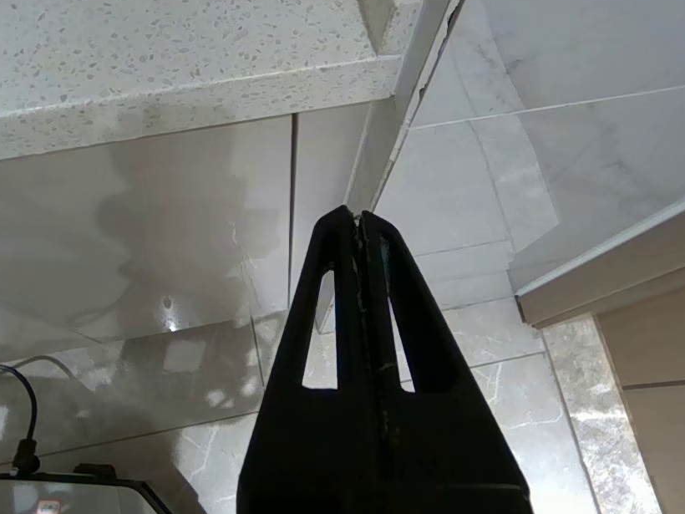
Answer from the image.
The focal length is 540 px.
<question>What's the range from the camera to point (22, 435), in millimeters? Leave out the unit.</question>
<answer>930</answer>
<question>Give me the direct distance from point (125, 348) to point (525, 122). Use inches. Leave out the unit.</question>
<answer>33.0</answer>
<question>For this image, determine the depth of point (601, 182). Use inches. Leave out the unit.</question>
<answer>20.4</answer>
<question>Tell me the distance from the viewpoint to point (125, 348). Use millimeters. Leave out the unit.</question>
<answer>966</answer>
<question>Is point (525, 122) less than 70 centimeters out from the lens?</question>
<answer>Yes</answer>
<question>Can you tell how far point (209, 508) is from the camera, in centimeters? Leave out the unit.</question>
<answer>92.6</answer>
